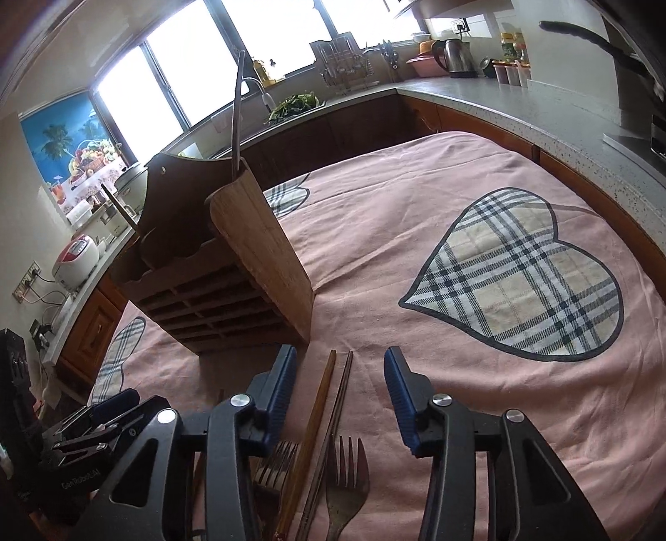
| the surface at <160, 230> z distance from camera | 15.0 cm |
| less depth (the surface at <234, 219> vs the surface at <269, 122>) | the surface at <234, 219> |
| distance between the surface at <234, 219> and the surface at <151, 173> | 11.2 cm |
| real distance the surface at <325, 154> to the surface at <147, 219> | 111.8 cm |
| the surface at <151, 173> distance from lens | 15.8 cm |
| which farther the surface at <147, 219> or the surface at <325, 154> | the surface at <325, 154> |
